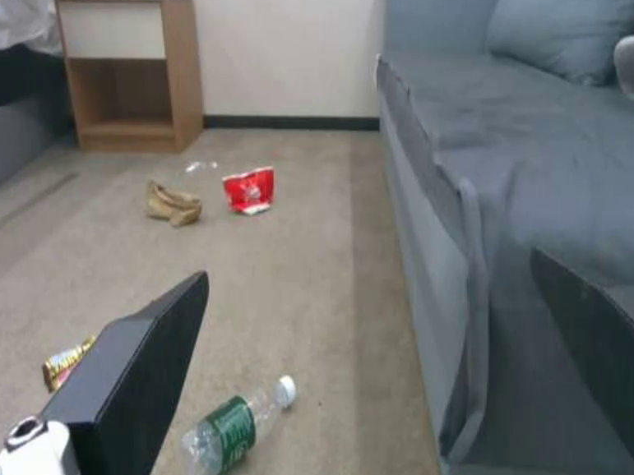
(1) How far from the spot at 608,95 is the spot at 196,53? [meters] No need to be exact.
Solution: Estimated: 1.5 metres.
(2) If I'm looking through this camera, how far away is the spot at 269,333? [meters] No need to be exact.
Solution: Looks like 0.8 metres.
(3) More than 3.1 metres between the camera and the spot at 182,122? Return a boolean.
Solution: false
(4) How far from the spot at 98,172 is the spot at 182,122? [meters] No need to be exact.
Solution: My estimate is 0.3 metres.
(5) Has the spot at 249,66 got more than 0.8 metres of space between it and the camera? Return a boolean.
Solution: true
